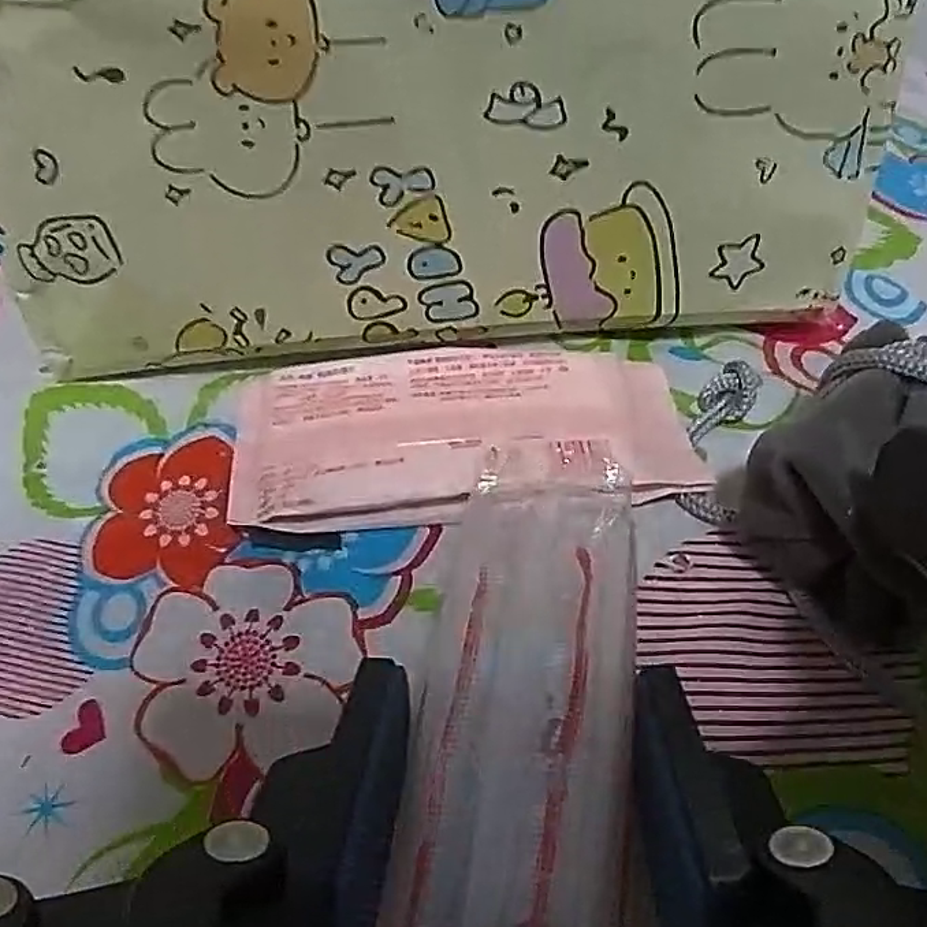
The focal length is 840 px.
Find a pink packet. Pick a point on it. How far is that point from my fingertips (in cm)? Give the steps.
Where the fingertips would meet: pixel (507, 686), depth ≈ 13.1 cm
Pink packet: pixel (360, 440), depth ≈ 16.0 cm
Forward = object depth - fingertip depth = 16.0 - 13.1 = 2.9 cm
Right of the fingertips ≈ -2.8 cm
Down from the fingertips ≈ -4.0 cm
Total distance = √(forward² + right² + down²) = √(2.9² + (-2.8)² + (-4.0)²) = 5.7 cm
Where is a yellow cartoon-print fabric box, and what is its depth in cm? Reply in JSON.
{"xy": [283, 107], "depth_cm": 13.8}
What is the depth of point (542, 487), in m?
0.149
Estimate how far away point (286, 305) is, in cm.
17.1
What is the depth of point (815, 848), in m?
0.074
